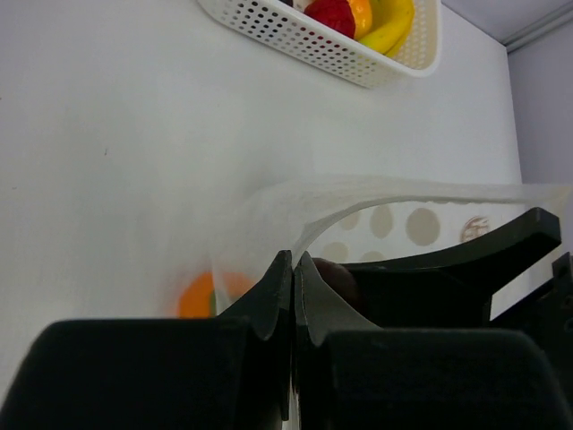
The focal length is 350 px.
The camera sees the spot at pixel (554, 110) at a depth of 71.2 centimetres.
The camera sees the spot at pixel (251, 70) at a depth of 41.0 centimetres.
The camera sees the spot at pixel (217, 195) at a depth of 36.3 centimetres.
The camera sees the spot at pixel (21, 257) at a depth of 27.2 centimetres.
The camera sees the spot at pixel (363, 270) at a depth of 18.3 centimetres.
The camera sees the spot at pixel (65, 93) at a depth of 30.6 centimetres.
